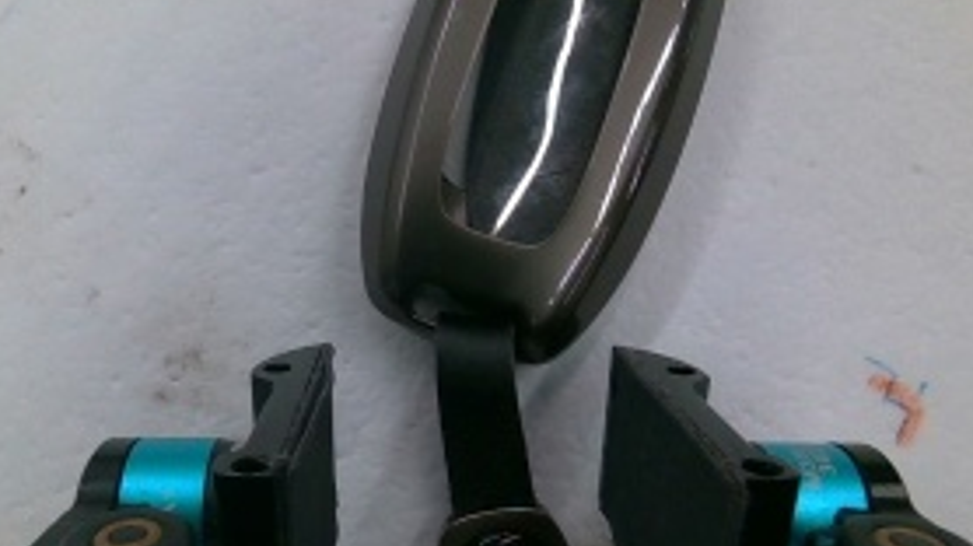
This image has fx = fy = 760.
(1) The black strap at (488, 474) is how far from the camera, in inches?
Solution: 4.2 in.
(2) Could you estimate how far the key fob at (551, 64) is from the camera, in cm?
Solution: 10.3 cm.
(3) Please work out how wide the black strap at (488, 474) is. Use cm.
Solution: 1.0 cm.
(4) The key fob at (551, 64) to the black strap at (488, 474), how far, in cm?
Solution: 5.7 cm.
